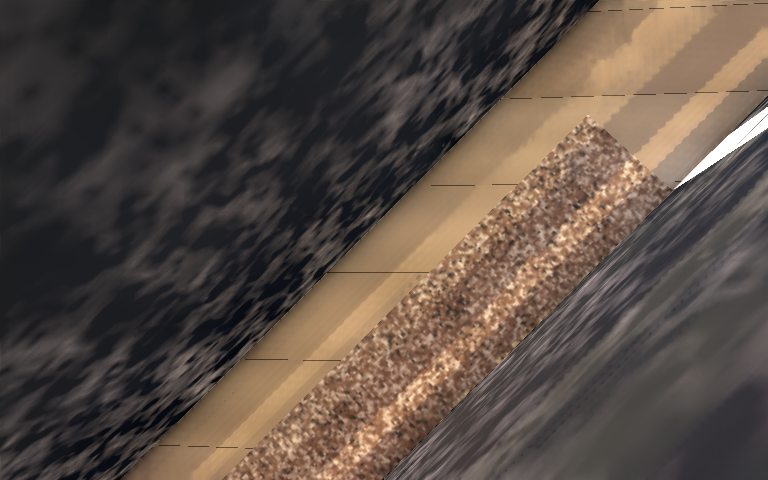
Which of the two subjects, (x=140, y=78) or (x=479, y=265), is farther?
(x=479, y=265)

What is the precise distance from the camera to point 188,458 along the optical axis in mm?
953

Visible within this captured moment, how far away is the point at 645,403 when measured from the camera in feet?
0.78

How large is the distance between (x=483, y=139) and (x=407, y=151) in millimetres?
197

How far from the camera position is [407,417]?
920 millimetres

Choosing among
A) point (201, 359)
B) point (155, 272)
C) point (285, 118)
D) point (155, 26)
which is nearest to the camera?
point (155, 26)

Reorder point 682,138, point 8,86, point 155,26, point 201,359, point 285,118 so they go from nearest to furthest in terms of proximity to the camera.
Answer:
point 8,86 → point 155,26 → point 285,118 → point 201,359 → point 682,138

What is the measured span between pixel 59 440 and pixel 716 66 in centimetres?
89.7

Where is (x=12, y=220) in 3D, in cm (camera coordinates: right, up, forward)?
(-18.0, 0.9, 33.4)

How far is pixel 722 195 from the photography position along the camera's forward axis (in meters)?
0.50

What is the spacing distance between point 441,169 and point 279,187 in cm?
42.0

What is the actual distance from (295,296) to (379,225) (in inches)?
5.94

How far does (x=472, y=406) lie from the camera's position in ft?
2.38

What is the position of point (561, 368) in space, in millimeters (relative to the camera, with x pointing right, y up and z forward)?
(116, -84, 449)

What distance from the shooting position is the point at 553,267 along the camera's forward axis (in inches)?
36.11

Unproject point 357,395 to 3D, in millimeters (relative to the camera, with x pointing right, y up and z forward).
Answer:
(-36, -210, 932)

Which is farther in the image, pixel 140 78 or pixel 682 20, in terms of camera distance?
pixel 682 20

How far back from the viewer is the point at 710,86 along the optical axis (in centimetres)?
91.8

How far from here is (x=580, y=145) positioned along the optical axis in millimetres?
931

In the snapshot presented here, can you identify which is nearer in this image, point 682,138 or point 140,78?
point 140,78

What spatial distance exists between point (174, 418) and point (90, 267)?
55.6 cm

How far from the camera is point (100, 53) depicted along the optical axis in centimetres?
29.3

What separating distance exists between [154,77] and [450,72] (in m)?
0.40
